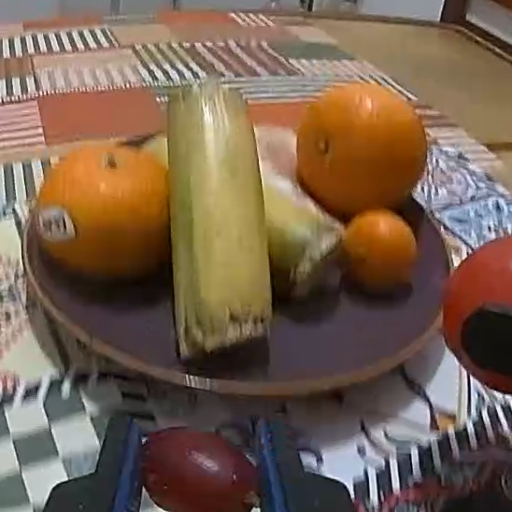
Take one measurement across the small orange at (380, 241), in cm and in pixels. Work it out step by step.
True span ≈ 3.5 cm
Endpoints: (380, 209), (380, 291)
Span in the image = 291 - 209 = 82 px
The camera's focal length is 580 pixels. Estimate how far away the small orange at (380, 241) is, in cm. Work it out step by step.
Distance = focal length * true span / span in the image = 580 * 3.5 / 82 = 24.8 cm
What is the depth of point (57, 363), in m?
0.222
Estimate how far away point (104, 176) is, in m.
0.223
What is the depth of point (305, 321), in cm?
23.5
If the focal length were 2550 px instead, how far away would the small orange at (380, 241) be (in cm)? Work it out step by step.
Distance = focal length * true span / span in the image = 2550 * 3.5 / 82 = 108.8 cm
